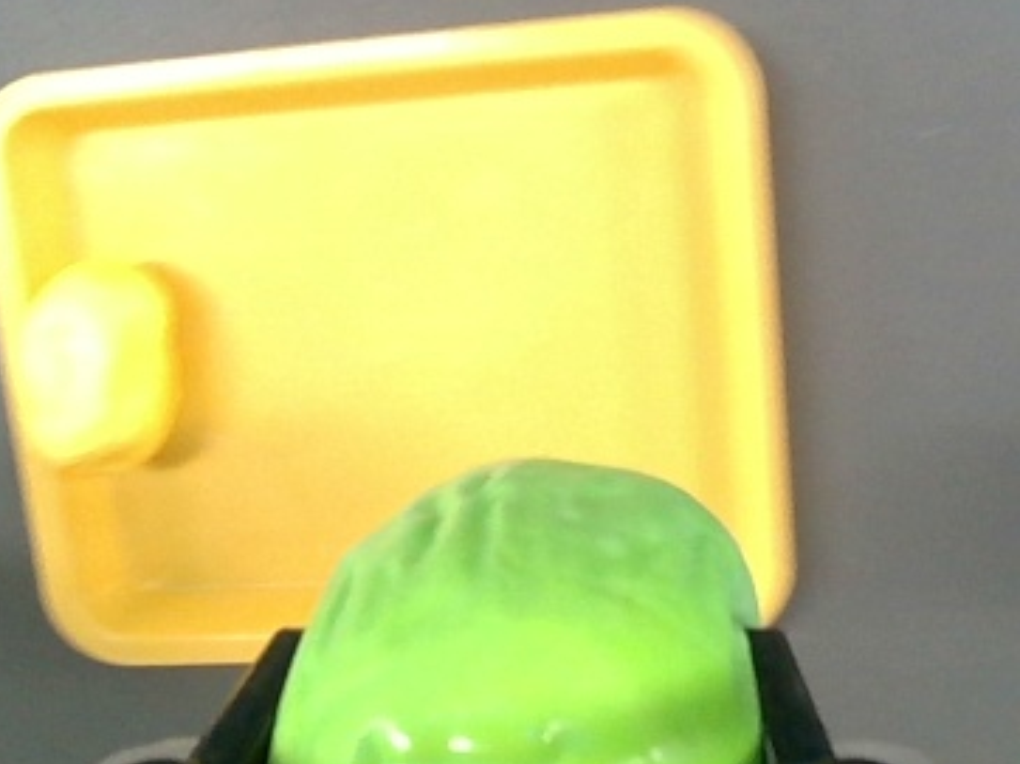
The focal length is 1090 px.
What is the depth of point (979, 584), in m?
0.468
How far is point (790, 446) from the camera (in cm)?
46.7
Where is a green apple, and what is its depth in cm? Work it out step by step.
Pixel: (517, 720)
Edge pixels: (277, 723), (762, 723)
Size in the image = 762 - 277 = 485 px
Physical size ≈ 5.9 cm
Distance from the camera = focal length · physical size / size in the image = 1090 · 5.9 / 485 = 13.3 cm
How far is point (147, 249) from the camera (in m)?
0.483
